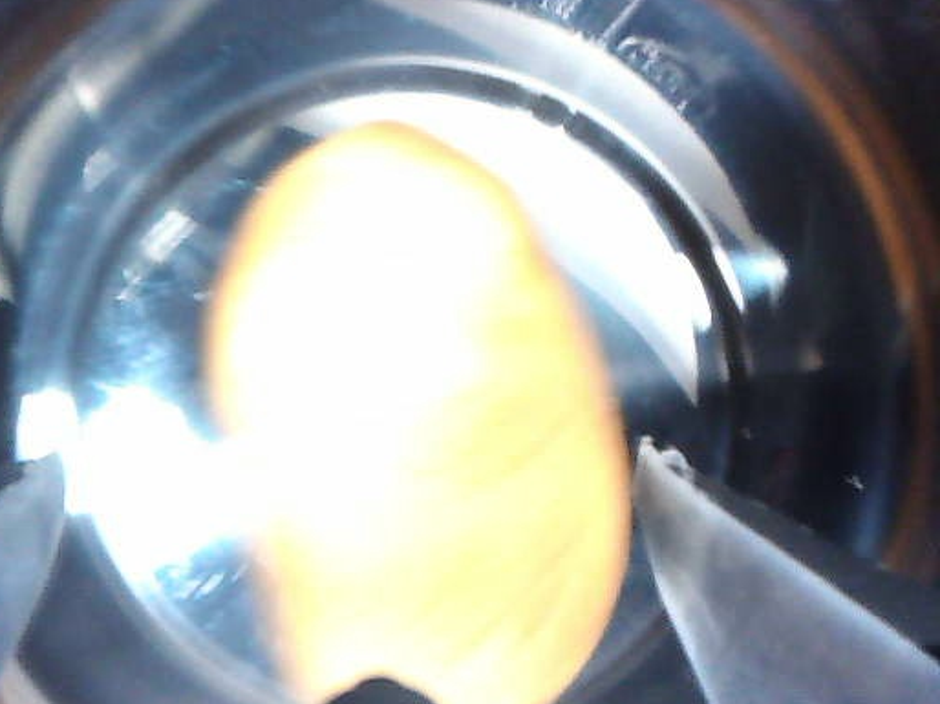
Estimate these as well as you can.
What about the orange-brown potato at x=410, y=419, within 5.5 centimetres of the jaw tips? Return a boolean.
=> True
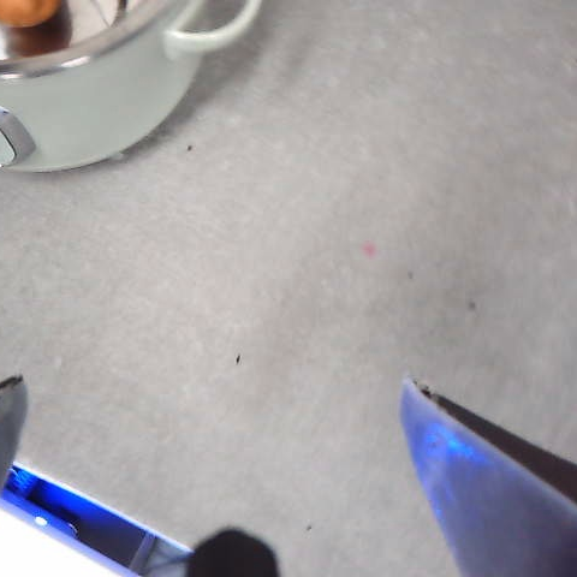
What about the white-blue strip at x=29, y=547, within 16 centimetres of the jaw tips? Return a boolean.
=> True
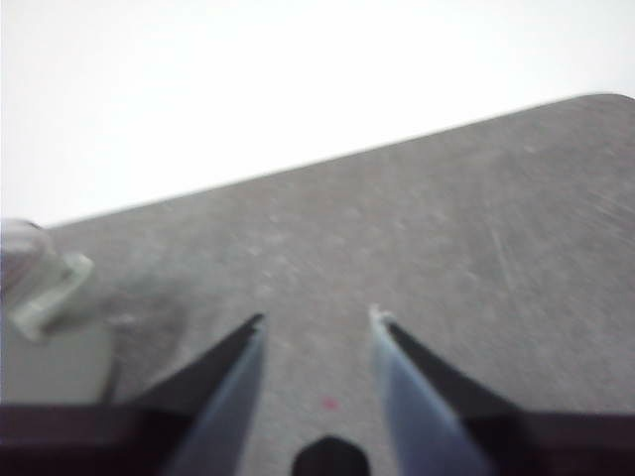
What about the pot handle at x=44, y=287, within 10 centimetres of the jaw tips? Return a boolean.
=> False
